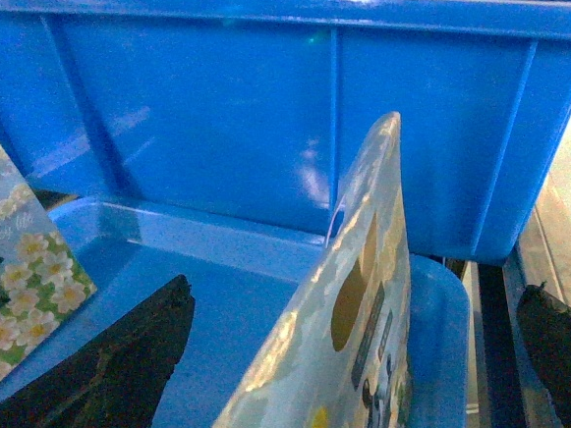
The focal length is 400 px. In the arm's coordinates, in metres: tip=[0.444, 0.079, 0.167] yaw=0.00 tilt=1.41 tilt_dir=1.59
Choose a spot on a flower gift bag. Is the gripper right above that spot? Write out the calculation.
Flower gift bag: pixel (356, 321)
Going straight down, the gripper lands at: (355, 291)
Gap right in the picture ≈ -0.001 m
Gap up in the picture ≈ -0.002 m
Picture right, in the arm's axes = (cos(yaw), sin(yaw)) = (cos(0.00), sin(0.00)) = (1.000, 0.000)
Picture up, in the arm's axes = (-sin(yaw), cos(yaw)) = (0.000, 1.000)
Move = gap right × picture right + gap up × picture up = -0.001 × (1.000, 0.000) + (-0.002) × (0.000, 1.000) = (-0.001, -0.002) m
Target = tip + move = (0.444, 0.079) + (-0.001, -0.002) = (0.443, 0.077) m
Distance to move = √((-0.001)² + (-0.002)²) = 0.002 m
Lined up (within 0.02 m)? 0.002 < 0.02, so yes
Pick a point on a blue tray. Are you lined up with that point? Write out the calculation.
Blue tray: pixel (195, 271)
Going straight down, the gripper lands at: (355, 291)
Gap right in the picture ≈ -0.118 m
Gap up in the picture ≈ 0.129 m
Picture right, in the arm's axes = (cos(yaw), sin(yaw)) = (cos(0.00), sin(0.00)) = (1.000, 0.000)
Picture up, in the arm's axes = (-sin(yaw), cos(yaw)) = (0.000, 1.000)
Move = gap right × picture right + gap up × picture up = -0.118 × (1.000, 0.000) + 0.129 × (0.000, 1.000) = (-0.118, 0.129) m
Target = tip + move = (0.444, 0.079) + (-0.118, 0.129) = (0.326, 0.208) m
Distance to move = √((-0.118)² + 0.129²) = 0.175 m
Lined up (within 0.02 m)? 0.175 ≥ 0.02, so no
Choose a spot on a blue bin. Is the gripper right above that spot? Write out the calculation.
Blue bin: pixel (293, 104)
Going straight down, the gripper lands at: (355, 291)
Gap right in the picture ≈ -0.031 m
Gap up in the picture ≈ 0.158 m
Picture right, in the arm's axes = (cos(yaw), sin(yaw)) = (cos(0.00), sin(0.00)) = (1.000, 0.000)
Picture up, in the arm's axes = (-sin(yaw), cos(yaw)) = (0.000, 1.000)
Move = gap right × picture right + gap up × picture up = -0.031 × (1.000, 0.000) + 0.158 × (0.000, 1.000) = (-0.031, 0.158) m
Target = tip + move = (0.444, 0.079) + (-0.031, 0.158) = (0.413, 0.237) m
Distance to move = √((-0.031)² + 0.158²) = 0.161 m
Lined up (within 0.02 m)? 0.161 ≥ 0.02, so no
